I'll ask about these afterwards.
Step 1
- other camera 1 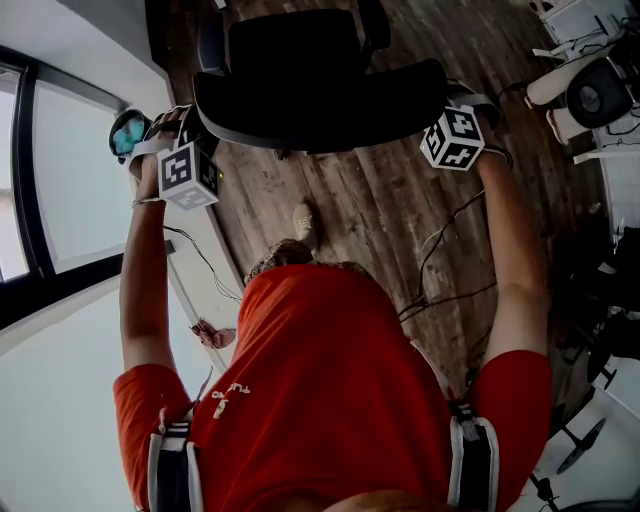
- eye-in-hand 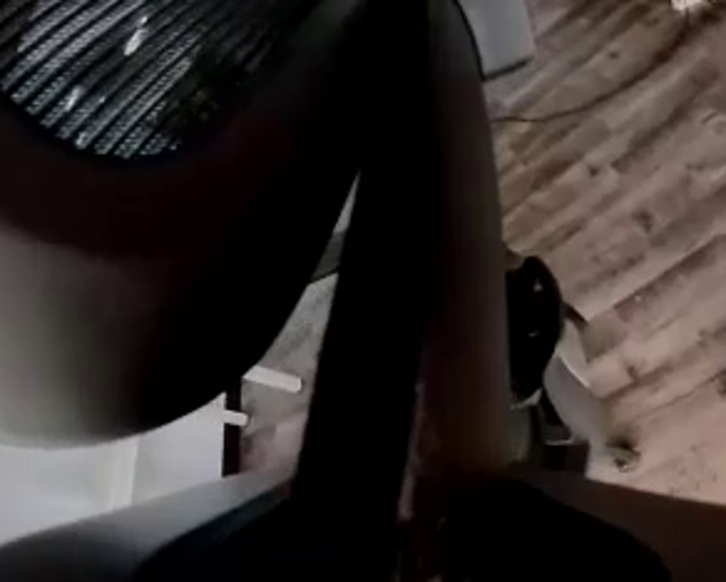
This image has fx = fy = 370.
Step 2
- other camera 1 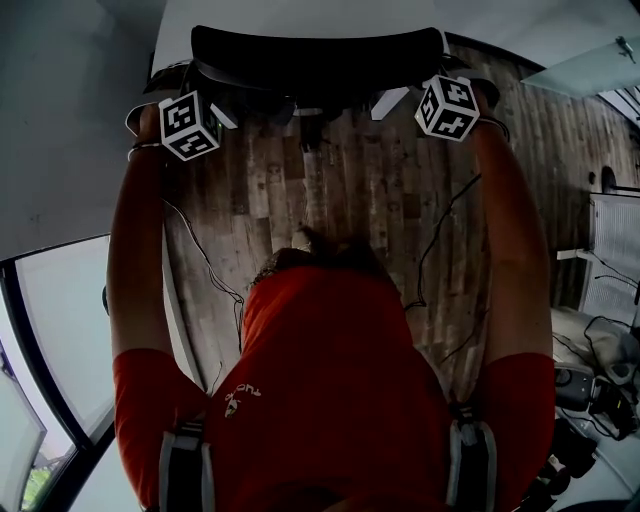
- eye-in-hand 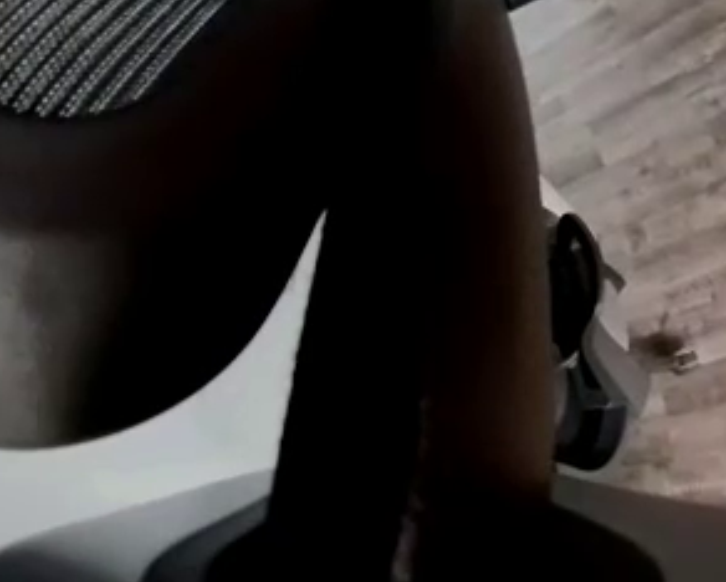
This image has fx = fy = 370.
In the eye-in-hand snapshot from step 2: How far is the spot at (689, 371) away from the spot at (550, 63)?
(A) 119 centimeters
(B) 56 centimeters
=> (A) 119 centimeters
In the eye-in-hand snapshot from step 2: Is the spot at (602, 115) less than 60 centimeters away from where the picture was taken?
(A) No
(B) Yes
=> (A) No
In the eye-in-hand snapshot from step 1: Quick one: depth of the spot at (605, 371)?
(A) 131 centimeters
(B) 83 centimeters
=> (B) 83 centimeters
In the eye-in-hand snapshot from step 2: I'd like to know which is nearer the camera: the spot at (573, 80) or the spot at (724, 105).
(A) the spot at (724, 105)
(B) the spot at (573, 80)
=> (A) the spot at (724, 105)
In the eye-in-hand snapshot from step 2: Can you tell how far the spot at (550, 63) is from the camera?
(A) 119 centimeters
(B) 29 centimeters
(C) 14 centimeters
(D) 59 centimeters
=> (A) 119 centimeters
